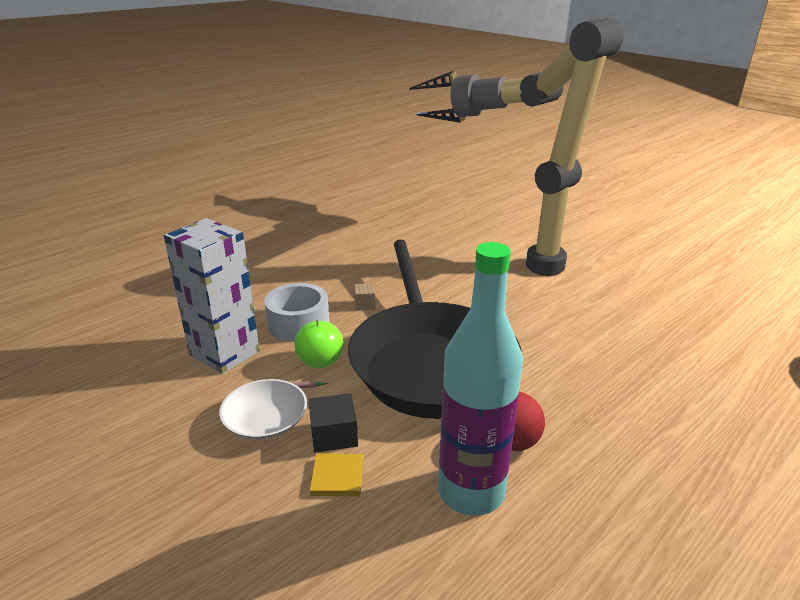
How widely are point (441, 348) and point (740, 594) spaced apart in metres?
0.47

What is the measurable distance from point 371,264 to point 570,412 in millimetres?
495

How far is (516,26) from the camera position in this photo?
353.2 cm

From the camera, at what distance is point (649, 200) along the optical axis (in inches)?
56.57

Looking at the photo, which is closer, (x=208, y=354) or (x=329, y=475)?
(x=329, y=475)

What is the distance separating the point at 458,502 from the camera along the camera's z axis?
2.182 feet

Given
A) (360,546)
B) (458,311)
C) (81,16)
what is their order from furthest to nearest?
(81,16) > (458,311) > (360,546)

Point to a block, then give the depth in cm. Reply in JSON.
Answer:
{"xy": [333, 422], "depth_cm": 73.3}

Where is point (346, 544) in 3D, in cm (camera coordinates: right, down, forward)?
(-5.5, 25.1, 63.7)

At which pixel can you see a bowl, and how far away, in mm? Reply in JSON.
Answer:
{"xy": [263, 408], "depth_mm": 809}

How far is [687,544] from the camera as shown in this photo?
2.095 feet

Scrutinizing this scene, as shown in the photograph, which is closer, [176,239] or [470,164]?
[176,239]

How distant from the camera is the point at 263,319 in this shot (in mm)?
999

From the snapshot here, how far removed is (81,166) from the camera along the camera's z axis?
1623mm

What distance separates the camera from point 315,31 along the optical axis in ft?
12.05

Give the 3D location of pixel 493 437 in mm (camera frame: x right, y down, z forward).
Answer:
(92, 136, 612)

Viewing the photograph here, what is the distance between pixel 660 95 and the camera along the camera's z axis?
2.33m

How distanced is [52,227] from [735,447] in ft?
4.27

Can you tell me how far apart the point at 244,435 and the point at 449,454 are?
0.25 metres
